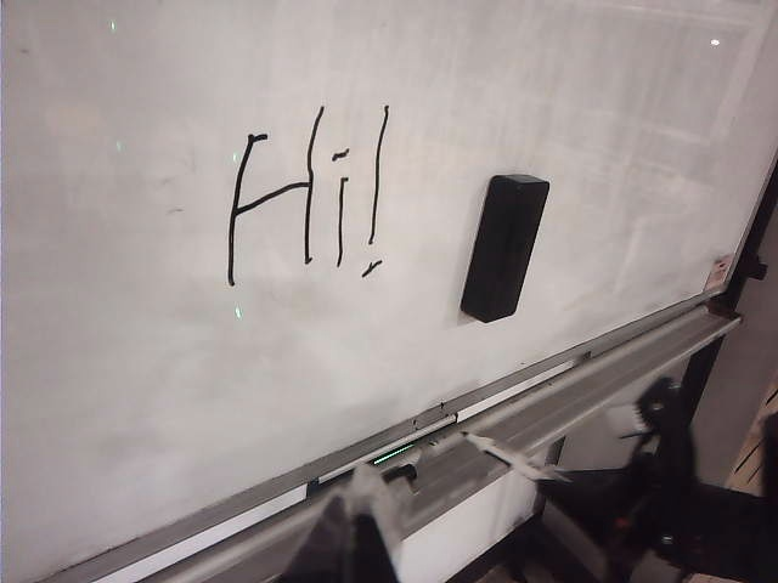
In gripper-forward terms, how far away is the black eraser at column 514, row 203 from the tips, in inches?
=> 13.8
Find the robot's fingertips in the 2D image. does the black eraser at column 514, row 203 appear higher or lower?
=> higher
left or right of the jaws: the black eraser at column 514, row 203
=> right
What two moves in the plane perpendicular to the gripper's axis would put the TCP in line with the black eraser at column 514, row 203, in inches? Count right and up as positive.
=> [3.8, -2.7]
